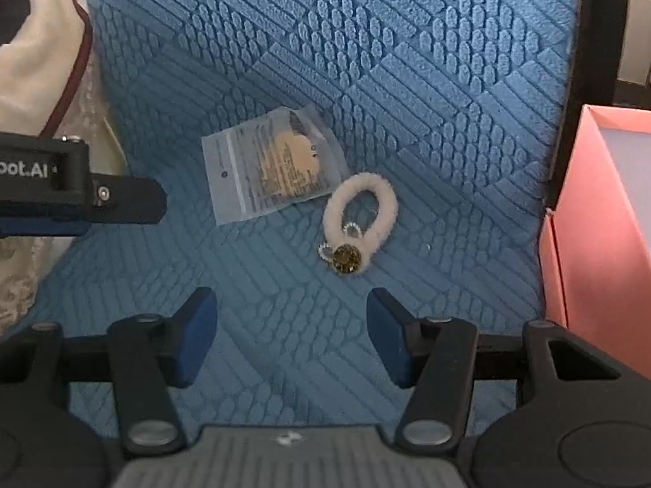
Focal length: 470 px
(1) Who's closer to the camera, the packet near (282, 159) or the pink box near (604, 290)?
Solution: That would be the pink box.
